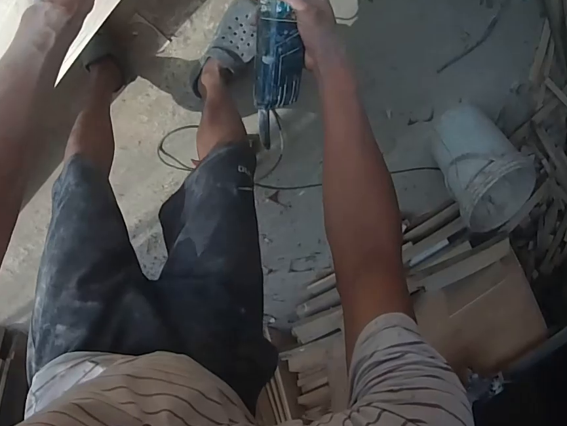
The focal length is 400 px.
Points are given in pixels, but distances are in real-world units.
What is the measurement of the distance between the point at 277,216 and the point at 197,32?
0.820 metres

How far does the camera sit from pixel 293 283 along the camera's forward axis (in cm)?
195.5

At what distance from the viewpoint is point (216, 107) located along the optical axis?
0.793 meters

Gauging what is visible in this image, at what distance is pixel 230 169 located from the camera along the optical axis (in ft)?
2.013

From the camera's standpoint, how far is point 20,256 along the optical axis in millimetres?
1398

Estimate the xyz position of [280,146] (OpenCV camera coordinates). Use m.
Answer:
(-0.009, -0.209, 1.282)

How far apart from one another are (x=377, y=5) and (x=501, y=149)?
592mm

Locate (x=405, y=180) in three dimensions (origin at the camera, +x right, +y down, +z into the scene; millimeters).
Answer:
(491, -112, 1548)

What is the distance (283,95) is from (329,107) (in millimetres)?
63

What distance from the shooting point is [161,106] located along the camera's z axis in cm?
104.2

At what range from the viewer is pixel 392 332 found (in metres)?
0.335

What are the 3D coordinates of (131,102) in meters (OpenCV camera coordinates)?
(-0.413, -0.304, 1.022)

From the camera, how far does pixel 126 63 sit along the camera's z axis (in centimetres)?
94.0

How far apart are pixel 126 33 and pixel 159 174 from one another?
49.9 cm

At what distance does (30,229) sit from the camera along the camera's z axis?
132.2 cm

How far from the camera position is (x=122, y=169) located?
3.894ft
